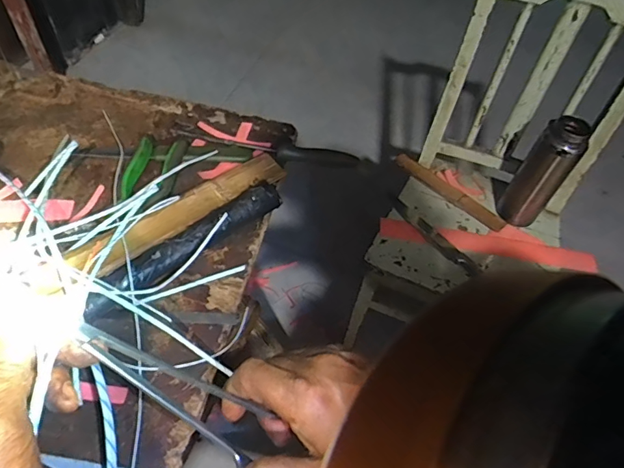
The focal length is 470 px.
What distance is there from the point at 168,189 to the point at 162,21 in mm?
1528

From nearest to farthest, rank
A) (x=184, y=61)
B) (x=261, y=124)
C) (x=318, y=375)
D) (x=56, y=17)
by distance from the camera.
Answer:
1. (x=318, y=375)
2. (x=261, y=124)
3. (x=56, y=17)
4. (x=184, y=61)

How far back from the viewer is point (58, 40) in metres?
1.523

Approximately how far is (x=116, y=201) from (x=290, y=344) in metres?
0.678

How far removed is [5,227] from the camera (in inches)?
19.92

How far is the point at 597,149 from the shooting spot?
2.718ft

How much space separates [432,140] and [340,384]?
2.382 ft

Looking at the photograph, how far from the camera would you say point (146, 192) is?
0.497m

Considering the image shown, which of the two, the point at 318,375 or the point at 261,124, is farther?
the point at 261,124

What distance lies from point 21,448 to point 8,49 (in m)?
1.699

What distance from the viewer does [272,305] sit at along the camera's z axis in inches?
45.36

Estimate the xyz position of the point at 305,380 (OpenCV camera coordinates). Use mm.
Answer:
(-4, 90, 287)

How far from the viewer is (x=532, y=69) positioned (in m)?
0.802

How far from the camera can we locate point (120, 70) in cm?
167.4

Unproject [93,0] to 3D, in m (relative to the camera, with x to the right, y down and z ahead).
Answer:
(-0.762, -0.813, 1.609)

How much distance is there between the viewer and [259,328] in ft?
2.695

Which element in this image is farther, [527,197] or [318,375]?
[527,197]

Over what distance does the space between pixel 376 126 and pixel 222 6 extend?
2.648ft

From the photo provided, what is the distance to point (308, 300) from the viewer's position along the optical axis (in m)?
1.147

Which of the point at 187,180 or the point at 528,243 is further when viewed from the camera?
the point at 528,243

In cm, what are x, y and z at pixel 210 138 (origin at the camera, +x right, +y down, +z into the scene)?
(-13.3, -12.5, 60.5)

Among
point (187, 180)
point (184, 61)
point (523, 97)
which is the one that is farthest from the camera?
point (184, 61)

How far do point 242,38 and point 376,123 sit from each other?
23.07 inches
